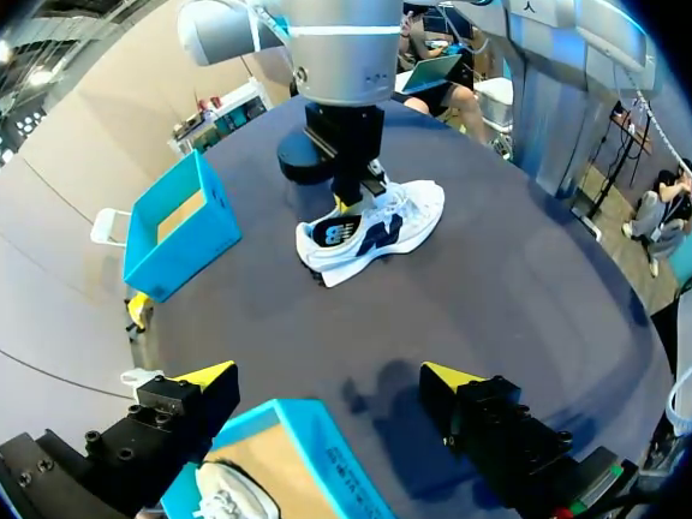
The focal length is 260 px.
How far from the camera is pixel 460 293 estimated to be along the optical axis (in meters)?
0.389

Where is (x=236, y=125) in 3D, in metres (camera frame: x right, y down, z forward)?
(-0.803, -1.016, 1.585)

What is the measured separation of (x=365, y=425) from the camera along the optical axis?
1.054 ft

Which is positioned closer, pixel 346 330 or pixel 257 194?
pixel 346 330

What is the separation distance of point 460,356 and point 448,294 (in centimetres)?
10.3

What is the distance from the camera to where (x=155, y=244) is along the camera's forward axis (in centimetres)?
66.4

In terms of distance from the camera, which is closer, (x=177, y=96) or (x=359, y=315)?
(x=359, y=315)

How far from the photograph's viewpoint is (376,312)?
0.410 m

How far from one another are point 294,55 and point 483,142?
63.83 inches

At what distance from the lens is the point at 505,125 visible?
1322 mm

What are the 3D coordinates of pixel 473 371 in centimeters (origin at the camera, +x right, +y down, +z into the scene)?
(19.6, 16.6, 32.2)

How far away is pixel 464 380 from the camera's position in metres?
0.078

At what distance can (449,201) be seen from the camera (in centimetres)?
48.5

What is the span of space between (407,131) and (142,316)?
212.7 cm

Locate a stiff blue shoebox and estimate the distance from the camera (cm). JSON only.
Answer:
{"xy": [345, 482], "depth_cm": 21.3}

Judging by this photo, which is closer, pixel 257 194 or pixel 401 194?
pixel 401 194

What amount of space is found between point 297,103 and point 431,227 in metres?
0.848

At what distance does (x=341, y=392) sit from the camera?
0.357 metres
